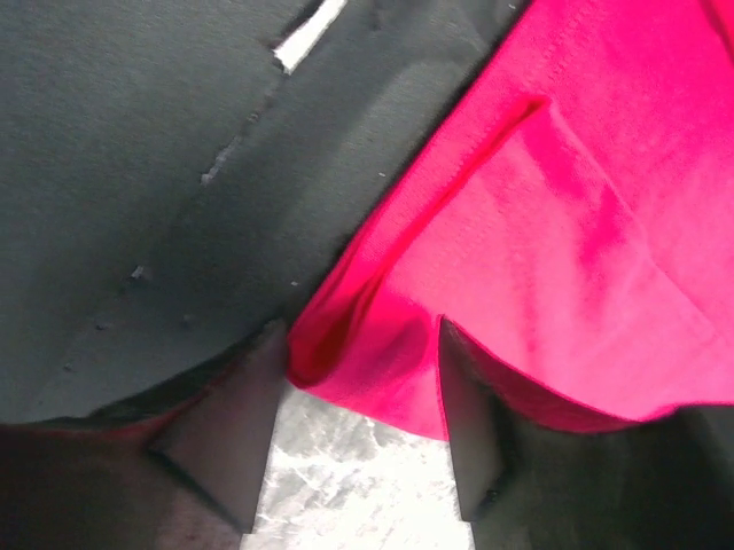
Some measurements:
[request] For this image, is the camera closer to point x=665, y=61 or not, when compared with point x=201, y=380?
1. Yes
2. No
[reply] 2. No
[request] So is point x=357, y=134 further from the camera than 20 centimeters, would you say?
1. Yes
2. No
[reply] 2. No
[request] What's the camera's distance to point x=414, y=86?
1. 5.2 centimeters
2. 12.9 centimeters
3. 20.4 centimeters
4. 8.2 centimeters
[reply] 2. 12.9 centimeters
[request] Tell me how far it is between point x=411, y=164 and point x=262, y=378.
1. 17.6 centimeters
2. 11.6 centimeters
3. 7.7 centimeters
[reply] 3. 7.7 centimeters
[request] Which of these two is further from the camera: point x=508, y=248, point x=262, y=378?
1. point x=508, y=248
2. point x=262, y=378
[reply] 1. point x=508, y=248
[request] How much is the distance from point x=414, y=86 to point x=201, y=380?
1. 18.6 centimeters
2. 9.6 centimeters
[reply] 2. 9.6 centimeters
